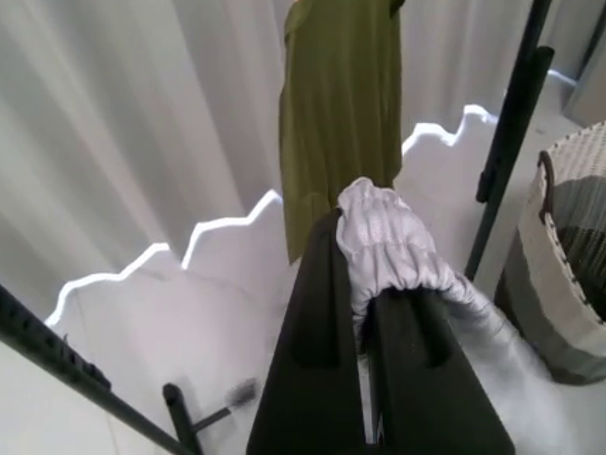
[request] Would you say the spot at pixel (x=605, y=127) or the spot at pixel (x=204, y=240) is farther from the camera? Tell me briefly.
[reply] The spot at pixel (x=204, y=240) is more distant.
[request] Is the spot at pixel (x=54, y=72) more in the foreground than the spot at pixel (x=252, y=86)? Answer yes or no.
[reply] yes
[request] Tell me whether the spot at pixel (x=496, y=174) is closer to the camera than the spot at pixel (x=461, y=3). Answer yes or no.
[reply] yes
